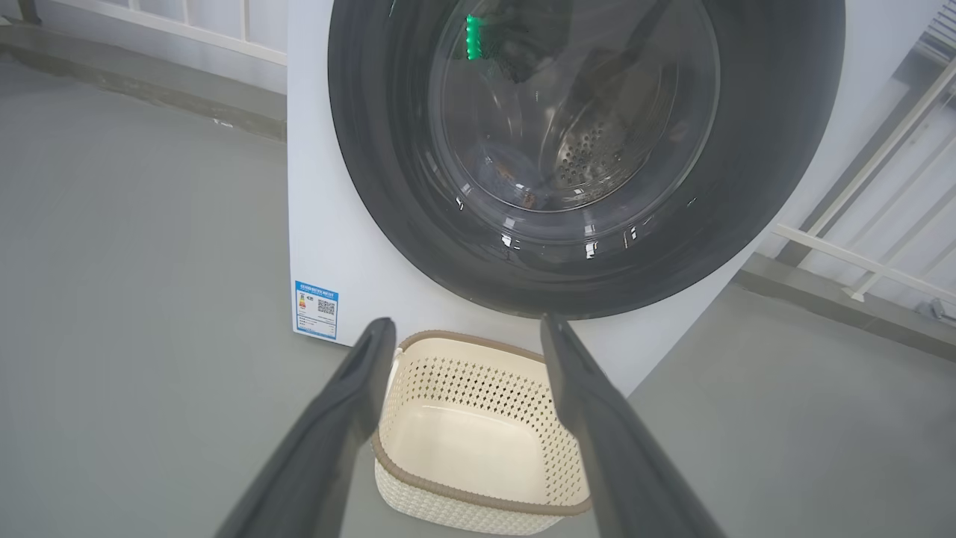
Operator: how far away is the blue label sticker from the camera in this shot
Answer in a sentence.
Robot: The camera's distance to the blue label sticker comes out to 53.3 centimetres.
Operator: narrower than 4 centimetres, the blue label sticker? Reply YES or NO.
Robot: NO
